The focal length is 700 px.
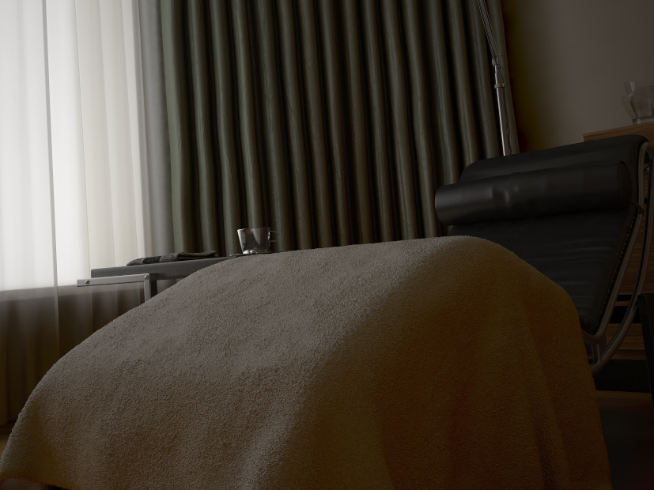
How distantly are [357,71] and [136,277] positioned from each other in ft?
5.19

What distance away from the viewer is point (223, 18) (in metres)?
2.91

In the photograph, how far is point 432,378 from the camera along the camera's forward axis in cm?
95

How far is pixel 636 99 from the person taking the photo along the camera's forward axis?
2614 millimetres

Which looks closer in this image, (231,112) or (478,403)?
(478,403)

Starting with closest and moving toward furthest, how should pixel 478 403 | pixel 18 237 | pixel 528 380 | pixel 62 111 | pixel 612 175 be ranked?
pixel 478 403 → pixel 528 380 → pixel 612 175 → pixel 18 237 → pixel 62 111

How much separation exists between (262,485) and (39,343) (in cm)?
195

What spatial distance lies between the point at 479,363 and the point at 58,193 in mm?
1997

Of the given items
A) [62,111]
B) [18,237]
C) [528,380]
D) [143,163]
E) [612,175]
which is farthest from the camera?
[143,163]

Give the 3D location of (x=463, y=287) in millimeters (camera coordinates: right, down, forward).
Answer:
(202, 62, 1046)

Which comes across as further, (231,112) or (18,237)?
(231,112)

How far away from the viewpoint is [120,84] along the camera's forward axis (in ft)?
9.19

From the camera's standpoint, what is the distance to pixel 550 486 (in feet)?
3.68

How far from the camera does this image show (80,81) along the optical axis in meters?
2.66

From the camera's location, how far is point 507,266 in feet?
3.89

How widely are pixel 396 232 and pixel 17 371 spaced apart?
1611 mm

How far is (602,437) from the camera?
132cm

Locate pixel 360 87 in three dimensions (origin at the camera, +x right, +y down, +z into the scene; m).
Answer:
(0.15, -0.69, 3.03)

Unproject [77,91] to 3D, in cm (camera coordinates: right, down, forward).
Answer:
(-95, -59, 262)

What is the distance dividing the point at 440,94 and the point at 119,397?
236cm

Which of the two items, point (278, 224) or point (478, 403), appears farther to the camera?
point (278, 224)

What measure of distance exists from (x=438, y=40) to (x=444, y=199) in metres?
1.16

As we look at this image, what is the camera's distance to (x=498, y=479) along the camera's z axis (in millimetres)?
1055
